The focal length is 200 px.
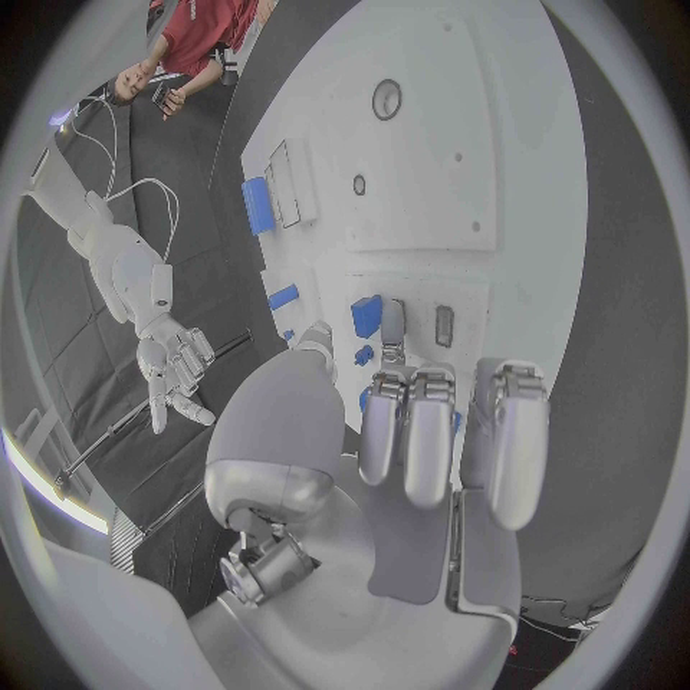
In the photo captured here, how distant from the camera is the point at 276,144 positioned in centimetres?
16.8

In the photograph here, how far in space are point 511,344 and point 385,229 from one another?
9.8 cm

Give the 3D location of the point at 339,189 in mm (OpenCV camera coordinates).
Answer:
(-7, -98, 136)

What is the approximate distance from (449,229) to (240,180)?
36.6cm

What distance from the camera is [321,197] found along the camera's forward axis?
0.512 ft

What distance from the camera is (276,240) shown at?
0.823 ft

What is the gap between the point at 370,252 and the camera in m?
0.14

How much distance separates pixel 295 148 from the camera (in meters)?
0.14

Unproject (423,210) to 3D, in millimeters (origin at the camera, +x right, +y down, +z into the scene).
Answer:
(43, -61, 98)

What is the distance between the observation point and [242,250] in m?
0.41

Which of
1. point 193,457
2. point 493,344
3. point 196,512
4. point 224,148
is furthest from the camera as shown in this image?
point 193,457

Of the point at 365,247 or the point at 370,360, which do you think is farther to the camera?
the point at 370,360

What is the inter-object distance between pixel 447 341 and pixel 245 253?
0.45 meters

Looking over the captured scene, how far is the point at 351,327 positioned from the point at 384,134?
0.460ft

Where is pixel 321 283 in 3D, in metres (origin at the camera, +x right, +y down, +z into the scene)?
(-0.030, -0.052, 0.210)

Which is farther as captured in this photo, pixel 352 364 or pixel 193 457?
pixel 193 457

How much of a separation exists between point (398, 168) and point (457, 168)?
0.118 feet

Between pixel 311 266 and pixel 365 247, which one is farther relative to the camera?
pixel 311 266

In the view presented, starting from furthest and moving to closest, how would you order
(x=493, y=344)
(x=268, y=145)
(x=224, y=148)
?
(x=224, y=148) > (x=268, y=145) > (x=493, y=344)

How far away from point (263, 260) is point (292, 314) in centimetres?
11.9

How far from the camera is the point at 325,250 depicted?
0.18 metres

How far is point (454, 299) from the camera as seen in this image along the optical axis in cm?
10.6

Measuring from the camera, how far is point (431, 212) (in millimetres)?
94
